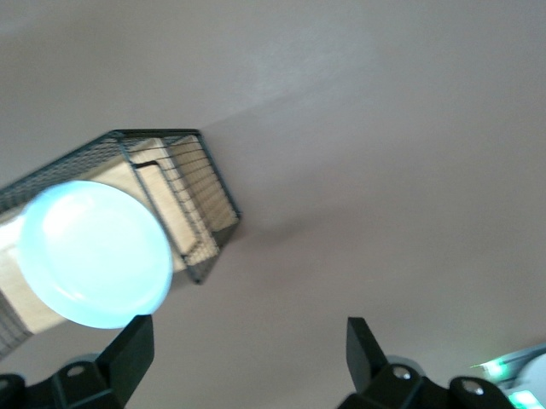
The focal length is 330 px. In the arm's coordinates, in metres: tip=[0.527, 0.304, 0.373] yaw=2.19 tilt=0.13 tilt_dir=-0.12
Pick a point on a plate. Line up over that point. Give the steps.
Plate: pixel (95, 253)
Where the gripper would land: (287, 192)
Gap right in the picture ≈ -0.225 m
Gap up in the picture ≈ -0.046 m
Picture right, in the arm's axes = (cos(yaw), sin(yaw)) = (cos(2.19), sin(2.19)) = (-0.580, 0.814)
Picture up, in the arm's axes = (-sin(yaw), cos(yaw)) = (-0.814, -0.580)
Move = gap right * picture right + gap up * picture up = -0.225 * (-0.580, 0.814) + (-0.046) * (-0.814, -0.580) = (0.168, -0.156) m
New position = tip + move = (0.527, 0.304) + (0.168, -0.156) = (0.695, 0.148) m
Distance to move = sqrt(0.168^2 + (-0.156)^2) = 0.229 m
Lined up to begin with (within 0.02 m)? 0.229 >= 0.02, so no
